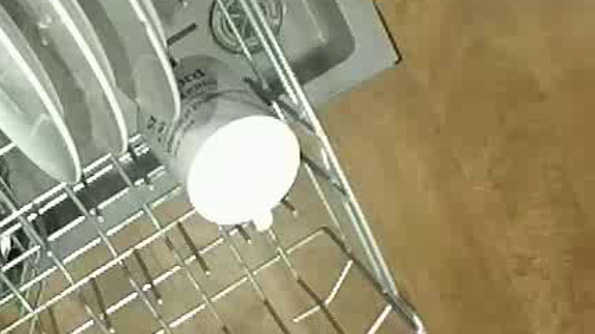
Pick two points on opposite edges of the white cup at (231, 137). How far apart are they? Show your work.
Real size ~ 7.5 cm
Endpoints: (185, 185), (264, 103)
Apparent size = sqrt((264 - 185)**2 + (185 - 103)**2) = 114 px
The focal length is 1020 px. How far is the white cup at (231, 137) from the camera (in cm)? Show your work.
Distance from the camera = focal length * real size / apparent size = 1020 * 7.5 / 114 = 67.1 cm
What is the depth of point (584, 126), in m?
1.49
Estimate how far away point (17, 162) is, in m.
0.78
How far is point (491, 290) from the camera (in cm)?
155.9
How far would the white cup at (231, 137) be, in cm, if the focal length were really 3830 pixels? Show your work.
Distance from the camera = focal length * real size / apparent size = 3830 * 7.5 / 114 = 252.0 cm
